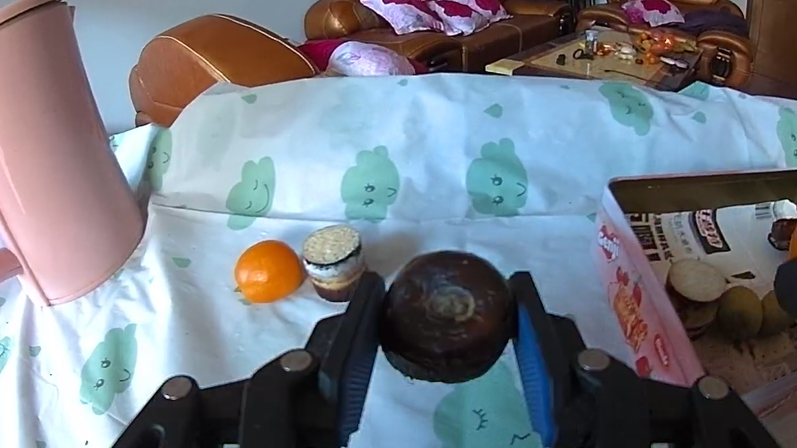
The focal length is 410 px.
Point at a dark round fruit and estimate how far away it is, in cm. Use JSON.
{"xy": [446, 328], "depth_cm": 9.8}
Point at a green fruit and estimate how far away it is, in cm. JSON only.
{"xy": [739, 315], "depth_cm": 15.8}
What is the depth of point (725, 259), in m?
0.22
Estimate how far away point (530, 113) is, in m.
0.30
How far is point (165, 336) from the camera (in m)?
0.18
